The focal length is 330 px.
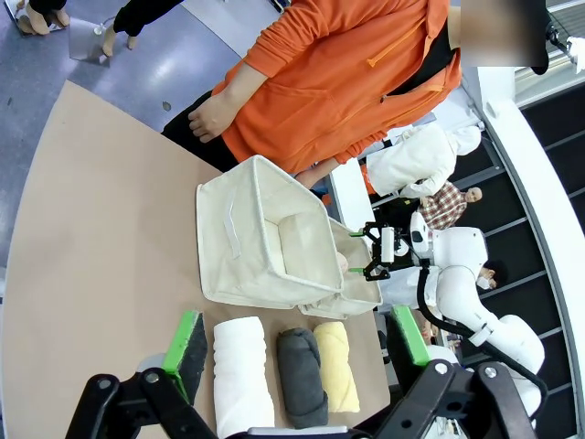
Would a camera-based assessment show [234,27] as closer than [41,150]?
No

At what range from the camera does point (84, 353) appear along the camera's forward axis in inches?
11.96

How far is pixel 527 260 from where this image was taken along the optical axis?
321.0 cm

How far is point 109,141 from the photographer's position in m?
0.443

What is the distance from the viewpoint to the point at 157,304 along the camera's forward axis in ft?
1.406

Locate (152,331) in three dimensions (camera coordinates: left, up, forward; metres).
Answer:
(0.187, -0.143, 0.401)

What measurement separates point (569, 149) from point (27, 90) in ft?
16.344

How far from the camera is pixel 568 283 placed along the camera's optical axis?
272.8 centimetres

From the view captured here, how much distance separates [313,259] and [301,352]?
0.735 feet

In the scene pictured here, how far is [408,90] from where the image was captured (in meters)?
0.662

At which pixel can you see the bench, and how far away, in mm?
(92, 275), 354 mm

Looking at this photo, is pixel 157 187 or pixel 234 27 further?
pixel 234 27

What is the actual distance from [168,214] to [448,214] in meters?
2.713

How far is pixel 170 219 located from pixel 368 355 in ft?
2.708

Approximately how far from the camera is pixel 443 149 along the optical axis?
186.1cm

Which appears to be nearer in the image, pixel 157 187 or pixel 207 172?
pixel 157 187

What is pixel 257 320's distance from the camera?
1.644 feet

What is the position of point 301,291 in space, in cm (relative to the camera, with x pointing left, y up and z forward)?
(-1.7, -11.6, 57.2)
